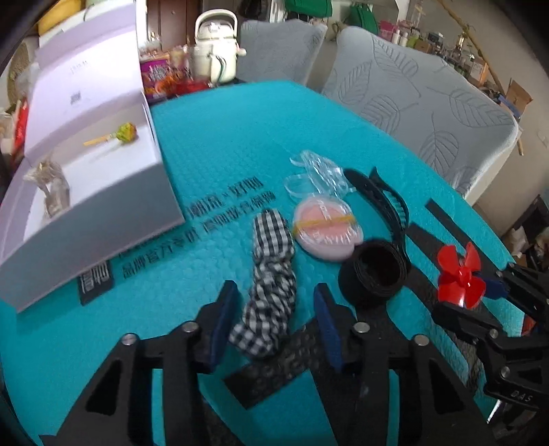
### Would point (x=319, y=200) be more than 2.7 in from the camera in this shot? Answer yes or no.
Yes.

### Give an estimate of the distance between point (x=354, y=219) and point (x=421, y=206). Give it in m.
0.11 m.

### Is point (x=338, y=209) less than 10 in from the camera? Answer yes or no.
Yes.

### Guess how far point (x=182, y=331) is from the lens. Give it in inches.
3 in.

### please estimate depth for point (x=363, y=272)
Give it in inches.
4 in.

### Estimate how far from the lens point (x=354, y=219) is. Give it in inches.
6 in.

